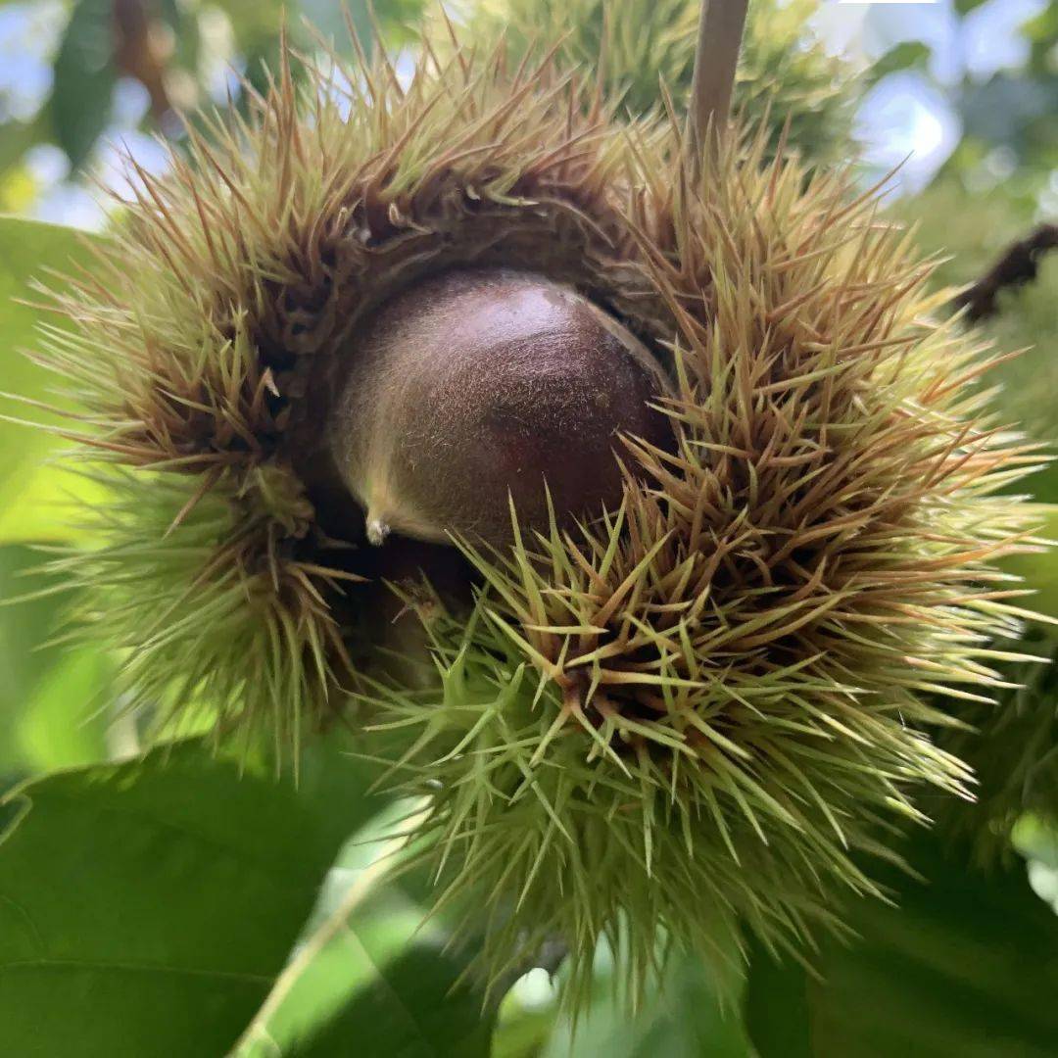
Question: I'm about to grab the spiny chestnut husk at <594, 636>. How wide is it (cm)? Just the number.
Answer: 8.3

Question: How wide is the brown chestnut nut at <491, 406>, for grasping purposes (cm)? Just the number.
Answer: 2.7

Question: Give the depth of the spiny chestnut husk at <594, 636> relative to the camera. I need it in cm. Just the number.
Answer: 11.7

Question: Depth reading at the brown chestnut nut at <491, 406> (cm)? Just the number.
Answer: 12.2

